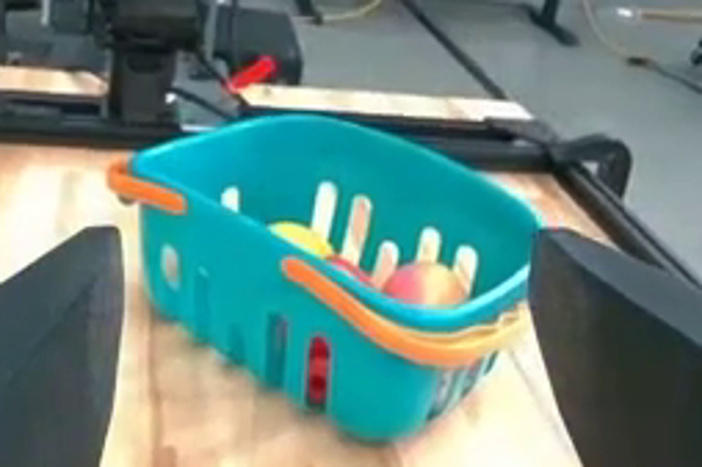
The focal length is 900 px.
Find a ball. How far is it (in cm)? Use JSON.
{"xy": [427, 283], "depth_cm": 51.2}
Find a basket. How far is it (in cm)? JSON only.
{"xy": [377, 360], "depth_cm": 42.0}
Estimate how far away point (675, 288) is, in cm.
8.7
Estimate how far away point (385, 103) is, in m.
0.936
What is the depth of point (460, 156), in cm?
78.8
